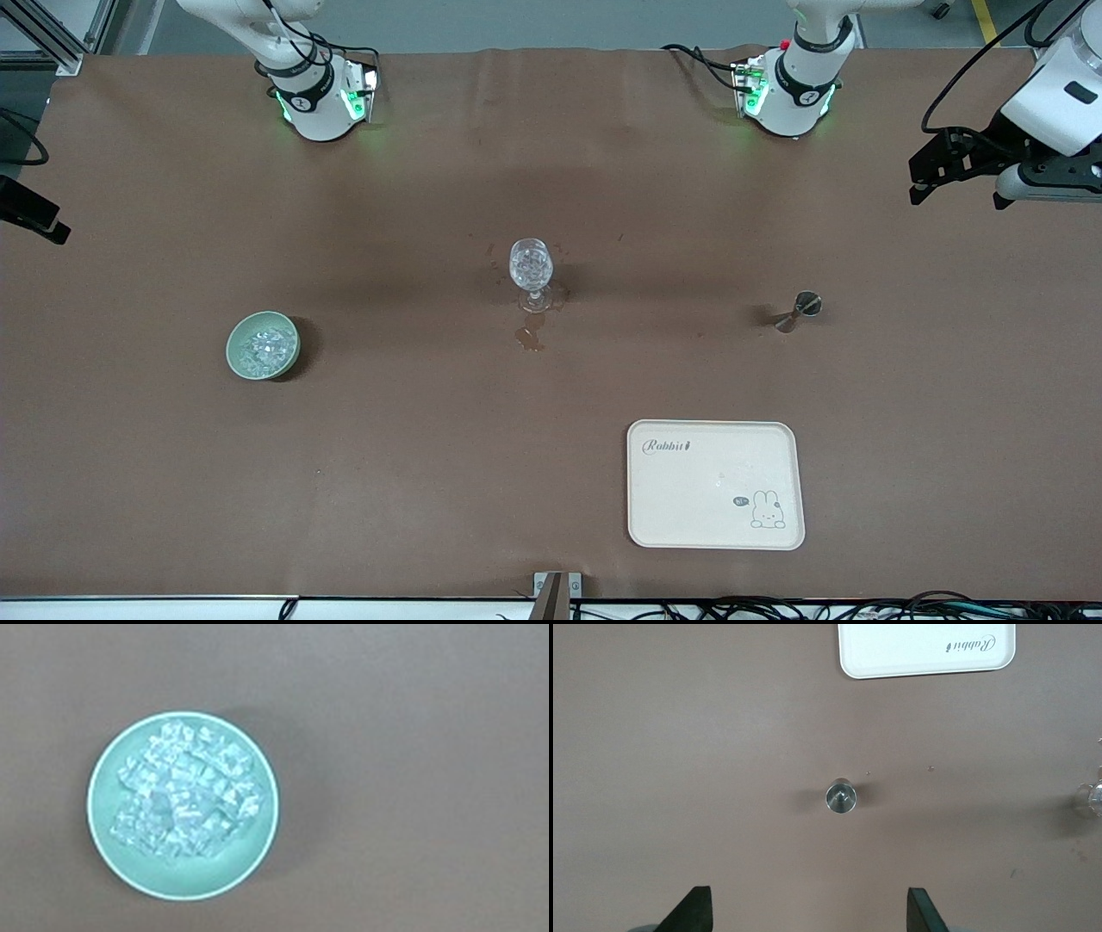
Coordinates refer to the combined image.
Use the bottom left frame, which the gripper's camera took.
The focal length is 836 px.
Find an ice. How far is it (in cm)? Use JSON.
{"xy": [186, 797], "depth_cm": 61.4}
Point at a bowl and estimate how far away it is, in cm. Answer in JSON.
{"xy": [112, 853], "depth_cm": 60.4}
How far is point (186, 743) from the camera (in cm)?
60.7
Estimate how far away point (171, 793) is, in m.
0.61
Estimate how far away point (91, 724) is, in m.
0.64
